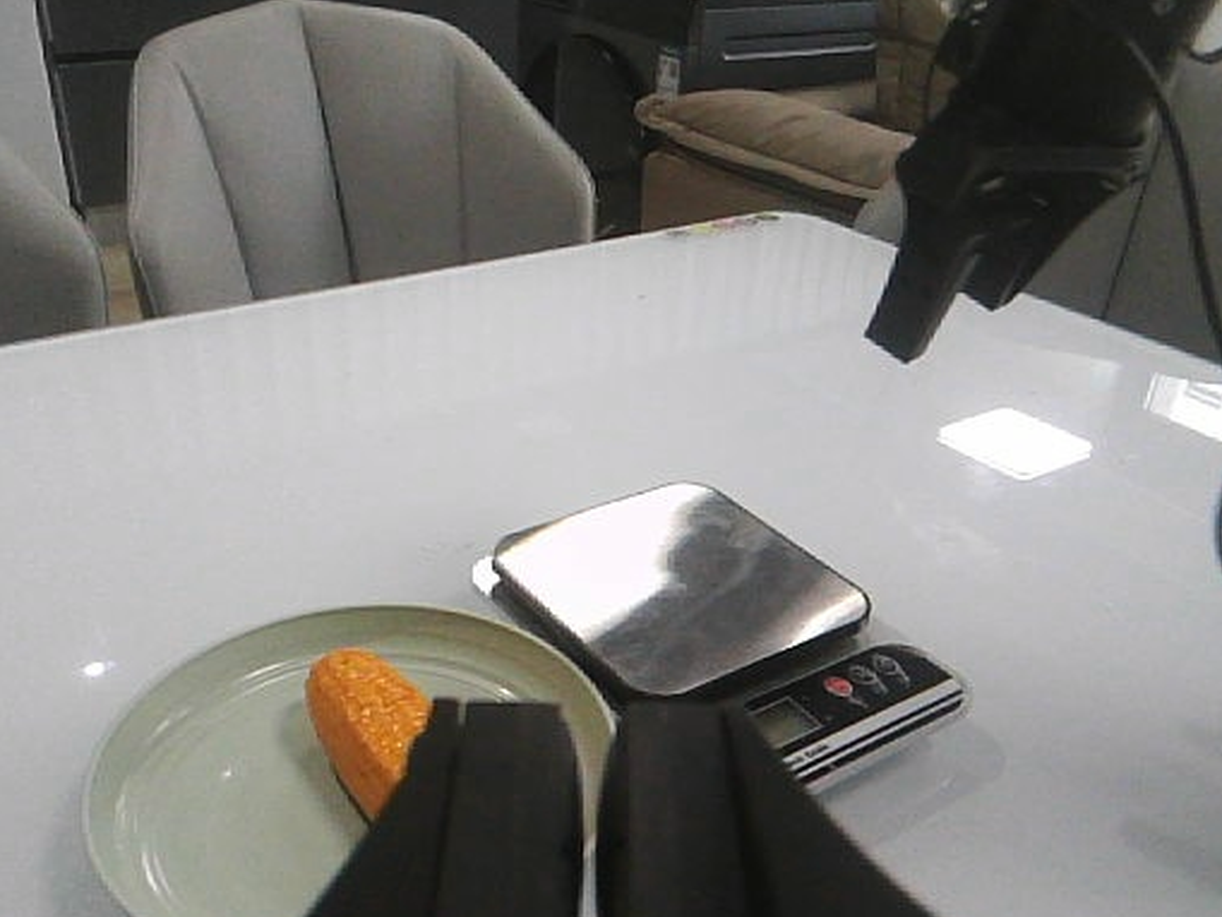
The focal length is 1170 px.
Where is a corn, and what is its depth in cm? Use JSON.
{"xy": [368, 714], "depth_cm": 44.7}
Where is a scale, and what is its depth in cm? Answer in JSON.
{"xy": [673, 594], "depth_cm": 53.6}
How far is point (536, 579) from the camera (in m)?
0.54
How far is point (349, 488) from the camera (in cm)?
68.4
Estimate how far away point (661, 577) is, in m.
0.55
